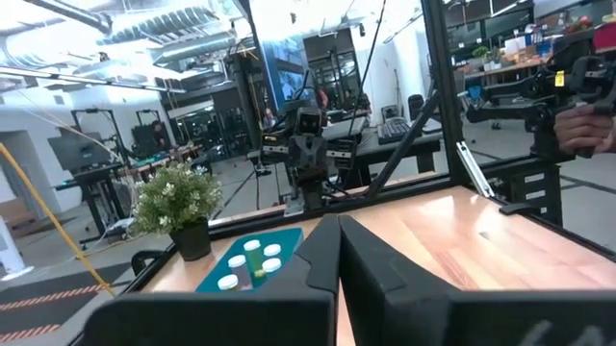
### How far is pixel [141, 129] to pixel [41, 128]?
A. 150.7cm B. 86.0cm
A

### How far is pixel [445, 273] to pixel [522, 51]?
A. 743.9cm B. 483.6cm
B

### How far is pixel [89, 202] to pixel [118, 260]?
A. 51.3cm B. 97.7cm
B

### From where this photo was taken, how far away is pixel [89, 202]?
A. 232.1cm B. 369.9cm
B

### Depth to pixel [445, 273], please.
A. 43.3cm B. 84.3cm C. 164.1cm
A

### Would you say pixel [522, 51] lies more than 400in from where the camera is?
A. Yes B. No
B

